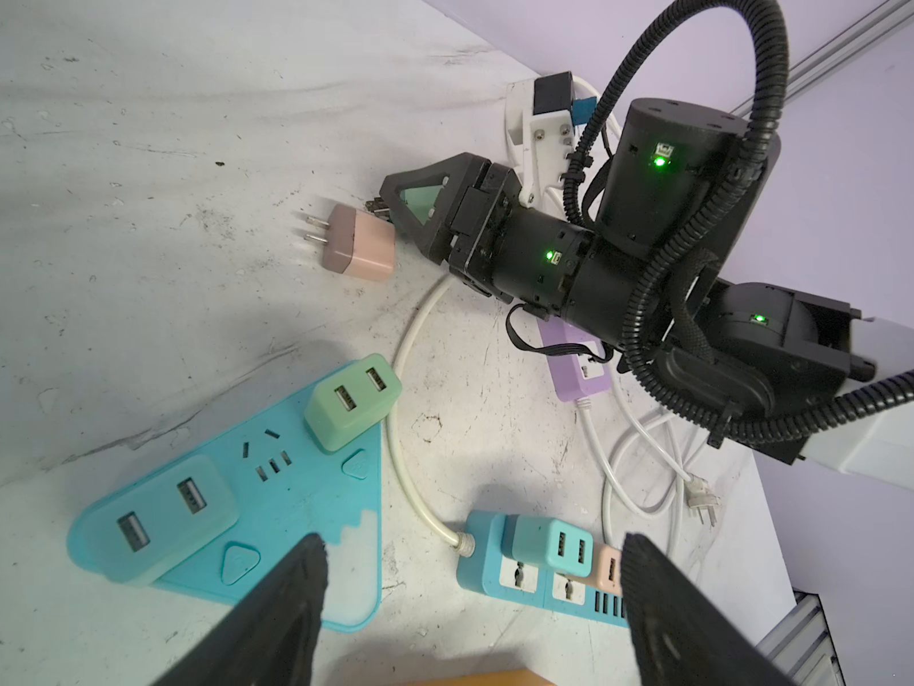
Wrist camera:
**Looking at the wrist feed, should the fingers be moved up or down to point at the triangle buttons @ (242, 561)? Answer in a sentence.**
Pointing the TCP at the triangle buttons @ (242, 561) means moving it in the image down.

**In which direction and by how much should the end effector translate sideways to align with the triangular power strip @ (296, 510)? A rough figure will do. Answer in a sentence.**
Measured left/right from the fingertips, the triangular power strip @ (296, 510) sits 92 millimetres left.

**In this wrist-cam shot, is the triangle buttons @ (242, 561) on the left or the right side of the fingers? Answer in a sentence.**
To center on the triangle buttons @ (242, 561), the arm must translate left.

**Along the approach axis only, how far from the fingertips to the triangular power strip @ (296, 510)? A rough figure will do. Answer in a sentence.**
The axial distance from the jaws to the triangular power strip @ (296, 510) is 78 millimetres.

**distance camera the triangle buttons @ (242, 561)
A rough figure will do. Tell me briefly.**
The scene depth at the triangle buttons @ (242, 561) is 177 millimetres.

